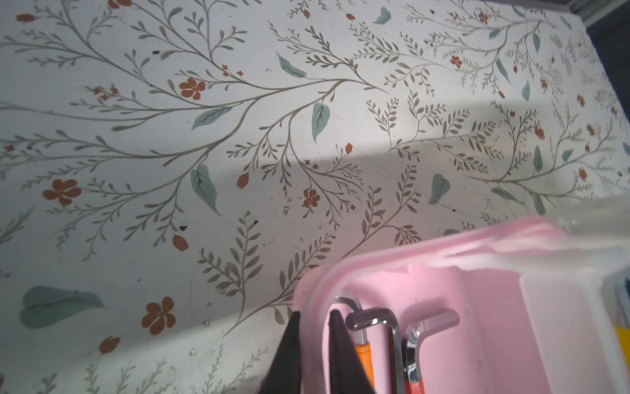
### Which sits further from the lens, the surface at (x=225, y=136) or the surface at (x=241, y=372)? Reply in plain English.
The surface at (x=225, y=136) is more distant.

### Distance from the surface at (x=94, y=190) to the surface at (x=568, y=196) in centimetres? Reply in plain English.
The distance is about 42.6 cm.

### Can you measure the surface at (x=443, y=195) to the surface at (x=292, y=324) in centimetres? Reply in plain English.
That's roughly 17.1 cm.

